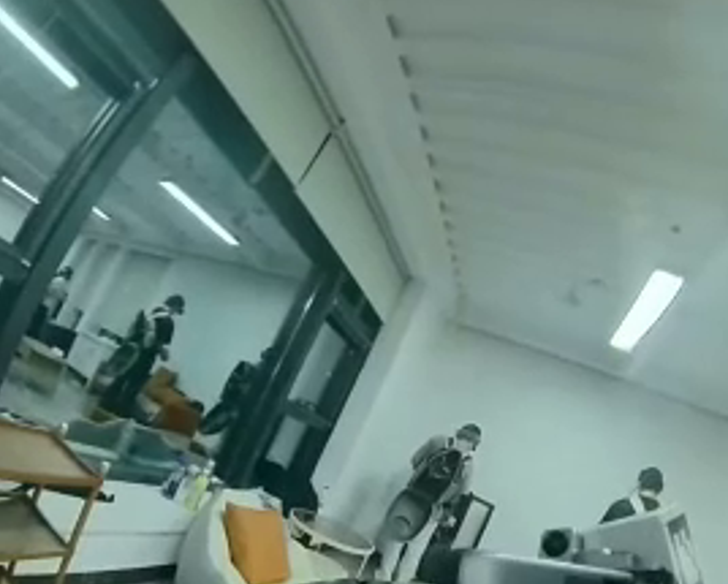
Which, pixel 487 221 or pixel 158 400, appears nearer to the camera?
pixel 158 400

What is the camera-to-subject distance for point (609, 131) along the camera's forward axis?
2068mm

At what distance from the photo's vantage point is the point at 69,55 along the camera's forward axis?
127.3 centimetres

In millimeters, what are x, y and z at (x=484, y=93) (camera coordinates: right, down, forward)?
(677, -1147, 2289)

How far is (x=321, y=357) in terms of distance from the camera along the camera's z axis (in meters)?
3.26

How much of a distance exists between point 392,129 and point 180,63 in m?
1.37

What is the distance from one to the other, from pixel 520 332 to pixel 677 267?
189.3 cm

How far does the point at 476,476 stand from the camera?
362.1cm

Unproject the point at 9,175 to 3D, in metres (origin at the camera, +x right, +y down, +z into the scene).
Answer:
(-1.215, -0.473, 1.186)

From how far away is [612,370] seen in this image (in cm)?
405.3

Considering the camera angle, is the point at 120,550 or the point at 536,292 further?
the point at 536,292

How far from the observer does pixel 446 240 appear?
372.5cm

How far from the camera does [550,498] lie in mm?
3404

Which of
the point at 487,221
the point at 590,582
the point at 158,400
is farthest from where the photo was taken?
the point at 487,221

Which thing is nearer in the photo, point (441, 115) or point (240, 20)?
point (240, 20)

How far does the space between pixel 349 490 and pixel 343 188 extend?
2535mm

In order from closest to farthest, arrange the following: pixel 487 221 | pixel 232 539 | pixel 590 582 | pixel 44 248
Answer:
1. pixel 590 582
2. pixel 44 248
3. pixel 232 539
4. pixel 487 221

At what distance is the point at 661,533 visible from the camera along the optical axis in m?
0.17

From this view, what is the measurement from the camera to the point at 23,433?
2.789ft

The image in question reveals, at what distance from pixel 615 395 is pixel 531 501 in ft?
4.66

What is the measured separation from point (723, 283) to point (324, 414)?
3.23 metres

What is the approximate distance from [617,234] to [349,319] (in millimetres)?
2079

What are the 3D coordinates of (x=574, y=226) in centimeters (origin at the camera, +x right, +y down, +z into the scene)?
(148.2, -50.5, 280.6)
